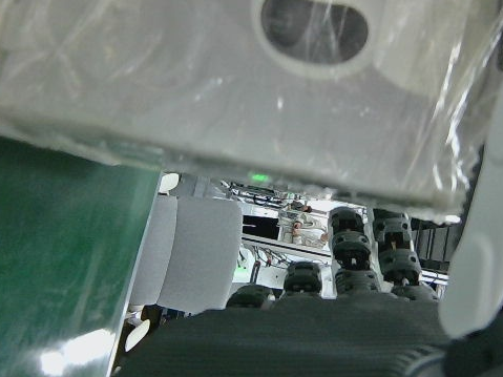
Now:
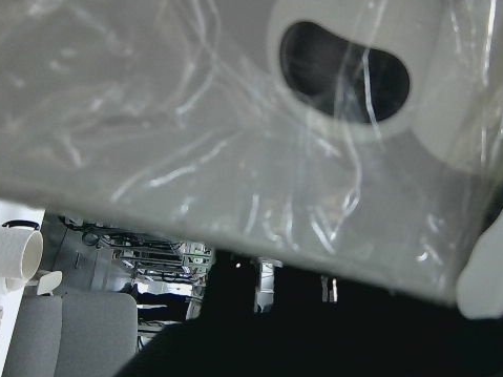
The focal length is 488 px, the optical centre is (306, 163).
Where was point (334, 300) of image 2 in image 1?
out of view
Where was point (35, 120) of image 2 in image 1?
out of view
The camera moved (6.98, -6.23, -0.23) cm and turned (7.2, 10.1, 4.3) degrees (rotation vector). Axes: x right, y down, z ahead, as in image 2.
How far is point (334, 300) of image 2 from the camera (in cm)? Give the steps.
Match in image 1: out of view, so can't triangulate
Depth ≈ 13.2 cm
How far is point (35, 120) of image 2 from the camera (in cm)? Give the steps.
Match in image 1: out of view, so can't triangulate
Depth ≈ 12.9 cm
